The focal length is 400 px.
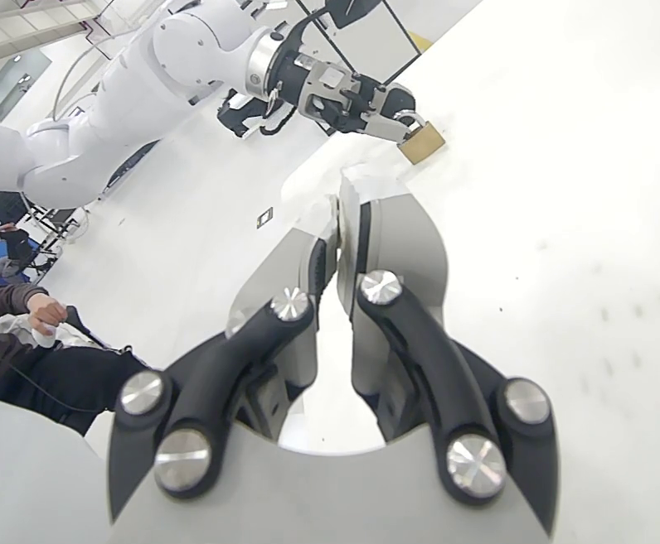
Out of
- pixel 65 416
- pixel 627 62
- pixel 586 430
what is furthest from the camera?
pixel 65 416

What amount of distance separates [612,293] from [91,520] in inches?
18.46

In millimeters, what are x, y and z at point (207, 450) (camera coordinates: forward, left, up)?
(70, 20, -29)

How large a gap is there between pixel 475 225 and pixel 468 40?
34.7 centimetres

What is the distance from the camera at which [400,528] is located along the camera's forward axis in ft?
0.210

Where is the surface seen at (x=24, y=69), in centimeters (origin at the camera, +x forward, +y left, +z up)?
(505.6, 456.6, 295.3)

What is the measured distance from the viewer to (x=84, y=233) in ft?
17.608

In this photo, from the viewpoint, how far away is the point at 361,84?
413 millimetres

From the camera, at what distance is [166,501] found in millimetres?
66

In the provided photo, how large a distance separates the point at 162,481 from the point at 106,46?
7.411m

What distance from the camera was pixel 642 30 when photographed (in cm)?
31.5

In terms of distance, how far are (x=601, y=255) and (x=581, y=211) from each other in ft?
0.129

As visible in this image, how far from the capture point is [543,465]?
7.6 cm

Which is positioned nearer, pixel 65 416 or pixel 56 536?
pixel 56 536

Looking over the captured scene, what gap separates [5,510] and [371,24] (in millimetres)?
2349

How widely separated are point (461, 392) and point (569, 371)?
195 millimetres

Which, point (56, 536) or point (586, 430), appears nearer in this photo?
point (586, 430)

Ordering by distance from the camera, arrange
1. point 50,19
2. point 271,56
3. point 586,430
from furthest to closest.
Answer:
point 50,19 → point 271,56 → point 586,430

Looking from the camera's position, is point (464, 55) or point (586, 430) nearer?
point (586, 430)

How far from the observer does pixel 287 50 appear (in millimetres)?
408

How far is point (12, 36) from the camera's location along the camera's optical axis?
4.670m

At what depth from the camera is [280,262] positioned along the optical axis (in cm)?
11.2

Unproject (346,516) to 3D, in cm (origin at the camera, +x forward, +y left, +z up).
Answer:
(6.5, -0.2, -3.5)
